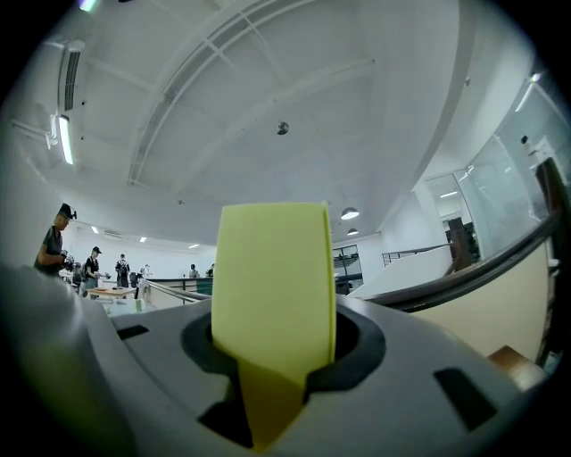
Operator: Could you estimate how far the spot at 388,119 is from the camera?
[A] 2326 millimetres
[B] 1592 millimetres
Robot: B
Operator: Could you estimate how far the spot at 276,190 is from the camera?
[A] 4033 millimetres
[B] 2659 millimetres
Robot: A
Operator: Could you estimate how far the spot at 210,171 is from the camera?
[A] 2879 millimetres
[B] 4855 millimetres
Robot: A
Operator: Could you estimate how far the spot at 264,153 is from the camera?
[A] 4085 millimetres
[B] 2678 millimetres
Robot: B
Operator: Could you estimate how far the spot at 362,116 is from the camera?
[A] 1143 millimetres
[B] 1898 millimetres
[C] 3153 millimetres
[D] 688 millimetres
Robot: B
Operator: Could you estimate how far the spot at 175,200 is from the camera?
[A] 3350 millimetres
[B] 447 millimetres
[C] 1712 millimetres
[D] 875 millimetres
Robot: A
